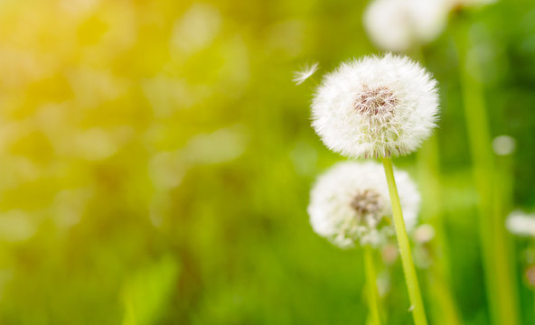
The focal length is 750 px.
distance from camera to the dandelion flower head center at pixel column 376, row 102? Reply in plain English.
Maybe 269 millimeters.
I'd like the real length of the dandelion flower head center at pixel column 376, row 102, please. Reply in plain English.
About 15 millimeters.
